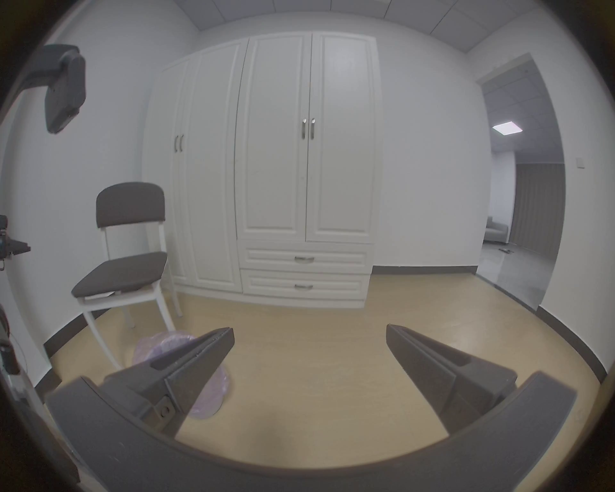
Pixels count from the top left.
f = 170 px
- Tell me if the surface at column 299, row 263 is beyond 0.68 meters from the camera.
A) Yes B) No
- A)
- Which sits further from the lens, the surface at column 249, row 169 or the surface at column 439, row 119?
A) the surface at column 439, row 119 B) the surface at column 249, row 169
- A)
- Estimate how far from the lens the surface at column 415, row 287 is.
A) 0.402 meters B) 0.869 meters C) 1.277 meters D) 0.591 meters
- C)
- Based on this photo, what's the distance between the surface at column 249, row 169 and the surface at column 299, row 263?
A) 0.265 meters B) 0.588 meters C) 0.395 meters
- B)
